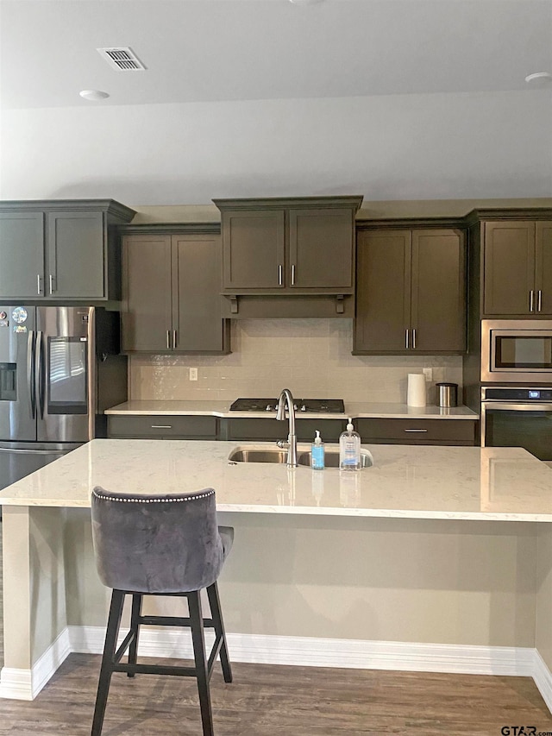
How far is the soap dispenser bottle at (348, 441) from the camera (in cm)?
264.3
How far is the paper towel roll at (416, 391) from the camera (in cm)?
463.3
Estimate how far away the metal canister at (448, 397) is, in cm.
457.4
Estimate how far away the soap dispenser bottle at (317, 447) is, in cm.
266.6
